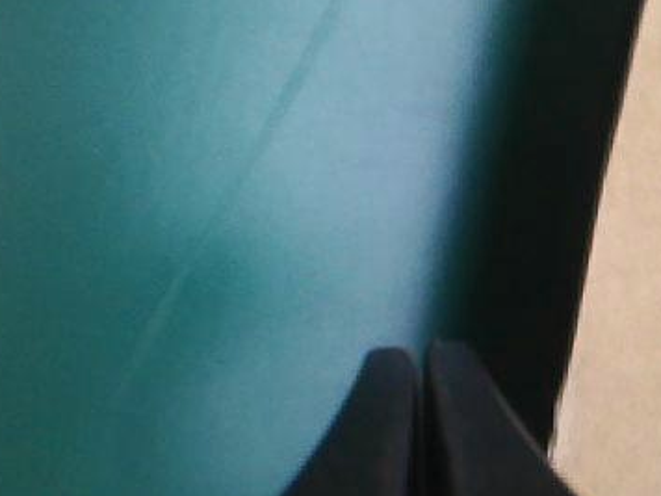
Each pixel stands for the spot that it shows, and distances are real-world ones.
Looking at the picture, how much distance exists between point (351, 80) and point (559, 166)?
2.52 inches

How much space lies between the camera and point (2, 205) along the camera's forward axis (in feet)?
0.74

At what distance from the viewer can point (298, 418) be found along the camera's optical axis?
0.808ft

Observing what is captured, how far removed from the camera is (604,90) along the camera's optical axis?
25.2cm

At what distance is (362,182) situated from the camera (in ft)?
0.80

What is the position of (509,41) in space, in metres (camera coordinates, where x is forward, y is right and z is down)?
(0.245, 0.049, -0.056)

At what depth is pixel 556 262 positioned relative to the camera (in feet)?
0.84

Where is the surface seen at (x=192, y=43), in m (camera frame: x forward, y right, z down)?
(0.229, -0.034, -0.051)

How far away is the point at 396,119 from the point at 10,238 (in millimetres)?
99

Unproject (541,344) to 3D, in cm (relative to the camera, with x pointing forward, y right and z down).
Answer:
(25.8, 6.0, 2.7)

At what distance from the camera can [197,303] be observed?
237mm

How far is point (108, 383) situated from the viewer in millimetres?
235

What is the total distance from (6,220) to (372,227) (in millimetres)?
89

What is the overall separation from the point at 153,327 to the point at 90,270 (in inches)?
0.82

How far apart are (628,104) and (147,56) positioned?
11.6cm

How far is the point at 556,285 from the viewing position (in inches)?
10.11

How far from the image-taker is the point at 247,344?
24.1 cm
